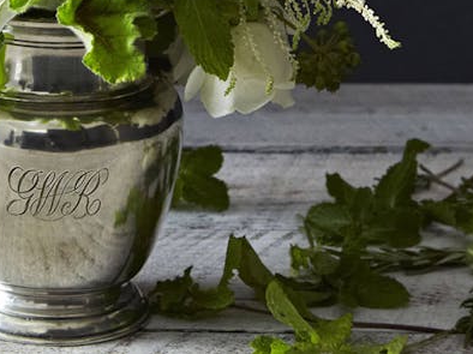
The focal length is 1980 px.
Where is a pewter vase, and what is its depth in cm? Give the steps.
Pixel: (53, 187)
Edges: (48, 19), (53, 341)
Size in the image = √((53 − 48)² + (341 − 19)²) = 322 px
Actual size ≈ 16.6 cm
Depth = focal length × actual size ÷ size in the image = 1980 × 16.6 ÷ 322 = 102.1 cm
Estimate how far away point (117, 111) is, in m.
1.015
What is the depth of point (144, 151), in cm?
102.1
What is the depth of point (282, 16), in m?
1.027
